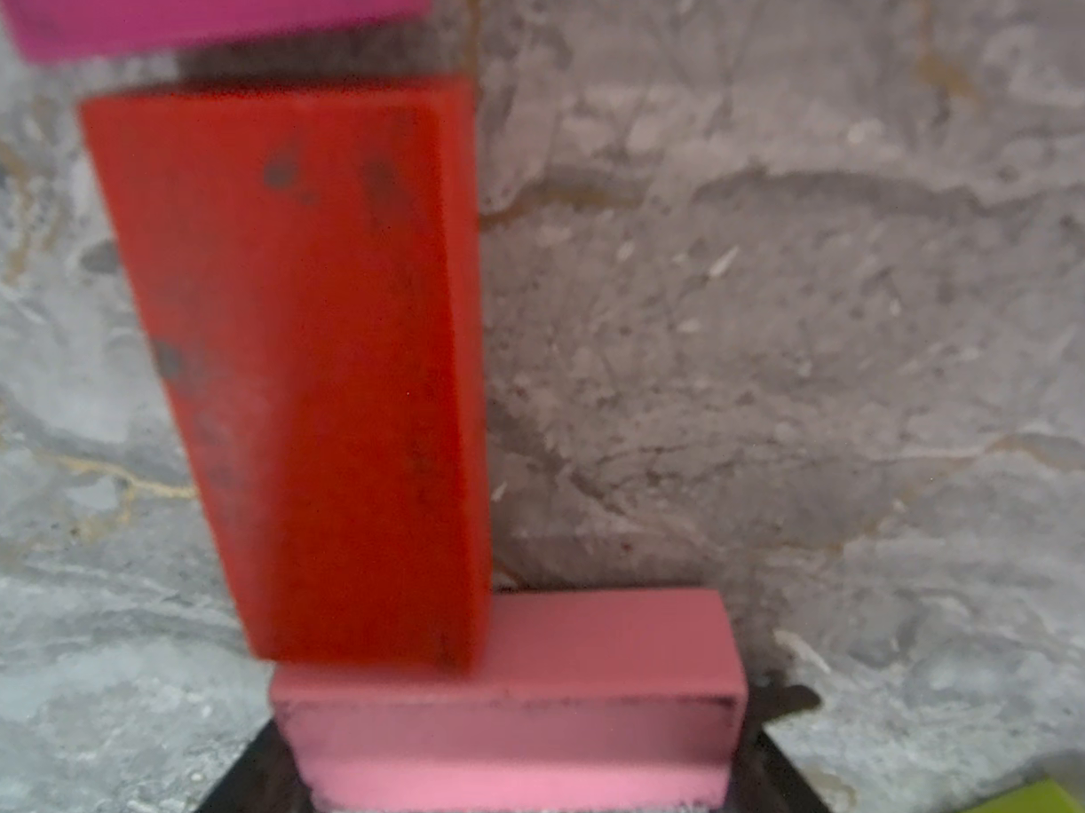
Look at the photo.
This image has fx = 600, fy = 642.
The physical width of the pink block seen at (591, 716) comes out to 2.9 cm.
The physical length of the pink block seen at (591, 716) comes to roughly 5.8 cm.
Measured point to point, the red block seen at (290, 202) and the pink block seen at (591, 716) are 6.4 cm apart.
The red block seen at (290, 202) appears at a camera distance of 4.6 cm.
